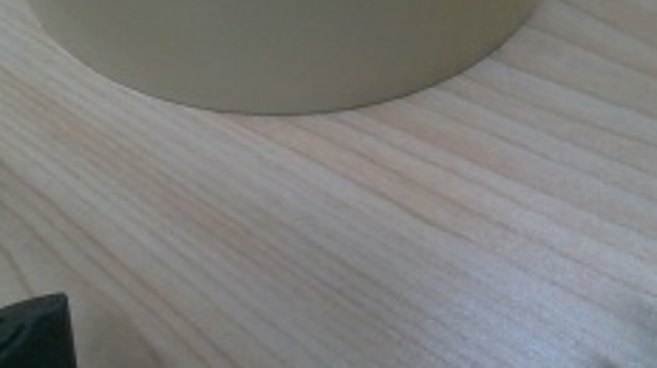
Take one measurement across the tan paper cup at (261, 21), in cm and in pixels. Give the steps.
Physical size: about 10.0 cm
Endpoints: (43, 21), (519, 21)
Size in pixels = 519 - 43 = 476 px
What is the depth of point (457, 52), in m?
0.12
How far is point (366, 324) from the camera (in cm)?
10.5
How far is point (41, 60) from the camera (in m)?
0.13
